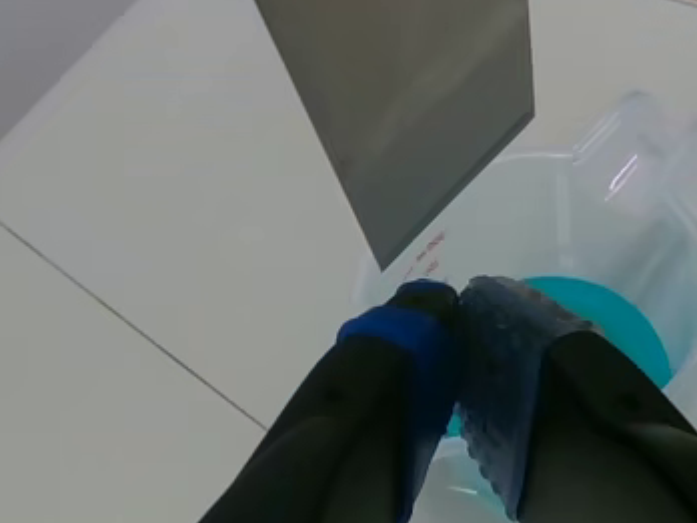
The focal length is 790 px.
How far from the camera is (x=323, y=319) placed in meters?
0.326

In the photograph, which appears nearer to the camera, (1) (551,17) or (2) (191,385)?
(2) (191,385)

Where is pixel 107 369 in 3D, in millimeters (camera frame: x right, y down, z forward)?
(-106, 48, 351)

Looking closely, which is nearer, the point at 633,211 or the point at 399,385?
the point at 399,385

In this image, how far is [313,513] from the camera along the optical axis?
73 millimetres

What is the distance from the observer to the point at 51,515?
0.323 meters

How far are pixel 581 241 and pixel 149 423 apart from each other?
19.1 cm

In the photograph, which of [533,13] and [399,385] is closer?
[399,385]

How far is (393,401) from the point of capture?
99 mm

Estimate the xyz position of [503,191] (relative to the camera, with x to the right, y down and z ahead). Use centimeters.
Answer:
(4.8, -2.1, 24.1)

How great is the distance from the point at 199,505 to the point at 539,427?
0.749 ft

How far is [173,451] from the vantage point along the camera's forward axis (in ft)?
1.047

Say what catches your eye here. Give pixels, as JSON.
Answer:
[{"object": "blue beaker", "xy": [619, 317]}]

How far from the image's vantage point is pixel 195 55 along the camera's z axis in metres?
0.440

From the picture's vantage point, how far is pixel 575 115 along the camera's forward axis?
335 millimetres

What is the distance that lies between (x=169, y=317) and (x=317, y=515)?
291 millimetres

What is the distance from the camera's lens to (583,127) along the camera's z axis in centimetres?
33.1

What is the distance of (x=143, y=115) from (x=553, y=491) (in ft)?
1.219
